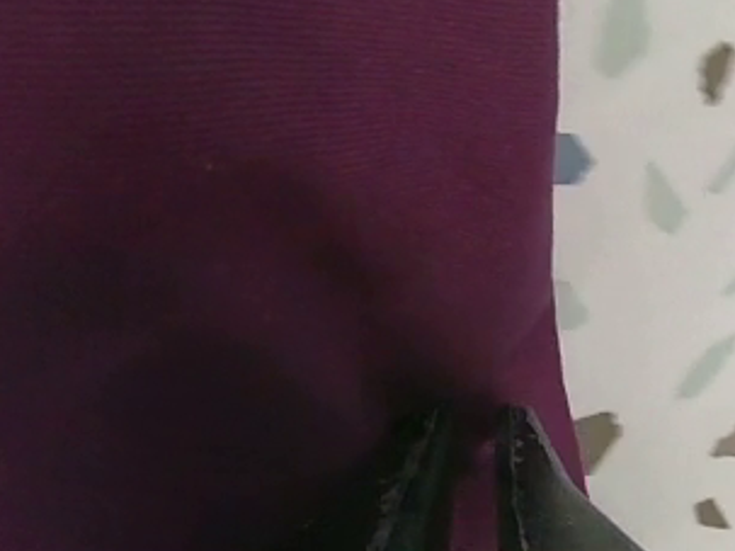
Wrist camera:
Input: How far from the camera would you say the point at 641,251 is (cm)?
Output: 16.0 cm.
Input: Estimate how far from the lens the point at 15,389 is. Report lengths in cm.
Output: 13.6 cm.
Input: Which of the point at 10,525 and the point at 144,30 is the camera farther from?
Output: It would be the point at 10,525.
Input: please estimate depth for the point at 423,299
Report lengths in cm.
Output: The camera is 14.1 cm from the point at 423,299.
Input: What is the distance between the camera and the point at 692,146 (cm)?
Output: Approximately 15.4 cm.
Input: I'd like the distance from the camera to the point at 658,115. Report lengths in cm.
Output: It's about 14.9 cm away.
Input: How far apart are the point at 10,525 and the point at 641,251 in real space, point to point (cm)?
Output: Estimated: 10.6 cm.
